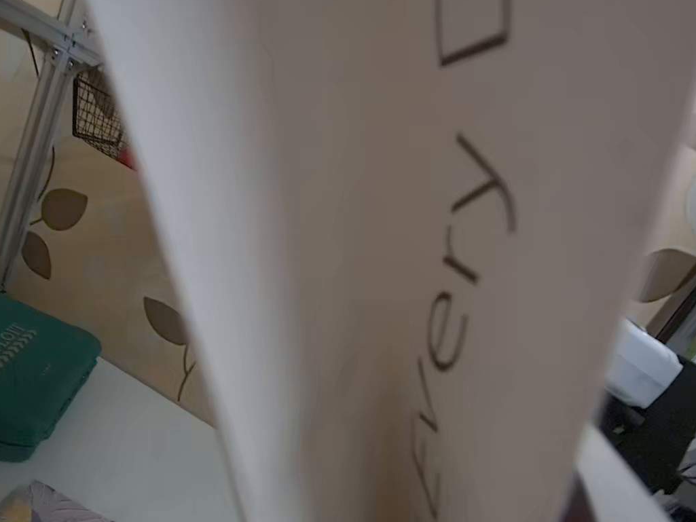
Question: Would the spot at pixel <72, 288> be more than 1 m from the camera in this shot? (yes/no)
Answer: No.

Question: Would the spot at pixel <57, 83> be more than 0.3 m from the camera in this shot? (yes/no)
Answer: Yes.

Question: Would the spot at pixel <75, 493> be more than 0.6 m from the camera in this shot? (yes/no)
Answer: No.

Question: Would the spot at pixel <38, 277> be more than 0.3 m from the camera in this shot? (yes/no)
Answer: Yes.

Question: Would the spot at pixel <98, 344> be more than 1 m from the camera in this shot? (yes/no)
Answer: No.

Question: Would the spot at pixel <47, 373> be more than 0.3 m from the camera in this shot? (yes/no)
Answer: Yes.

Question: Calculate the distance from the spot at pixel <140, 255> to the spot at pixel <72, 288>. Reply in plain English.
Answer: Around 0.154 m, point to point.

